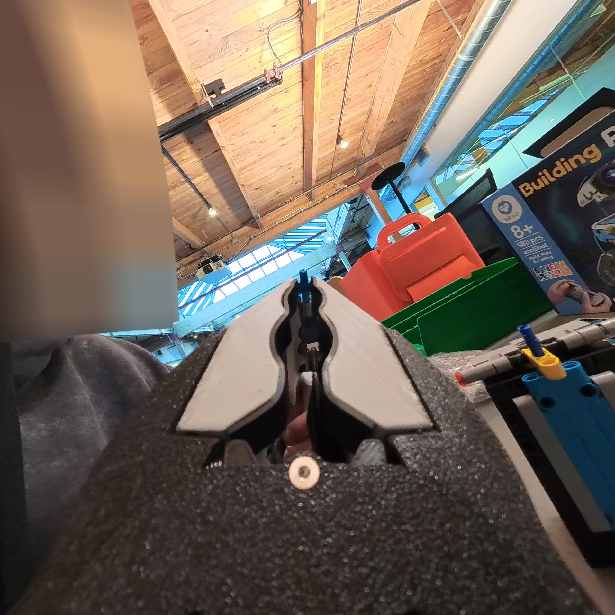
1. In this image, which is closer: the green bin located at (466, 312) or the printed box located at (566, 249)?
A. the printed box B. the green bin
A
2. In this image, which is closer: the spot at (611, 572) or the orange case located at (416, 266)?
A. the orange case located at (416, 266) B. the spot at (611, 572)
B
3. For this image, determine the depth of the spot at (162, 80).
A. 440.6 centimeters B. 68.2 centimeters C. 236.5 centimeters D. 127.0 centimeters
C
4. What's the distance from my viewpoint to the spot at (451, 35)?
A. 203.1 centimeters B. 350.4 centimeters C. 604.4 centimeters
B
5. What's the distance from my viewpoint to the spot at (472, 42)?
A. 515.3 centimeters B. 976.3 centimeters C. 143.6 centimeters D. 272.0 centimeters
D
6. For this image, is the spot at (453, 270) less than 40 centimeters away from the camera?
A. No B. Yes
A
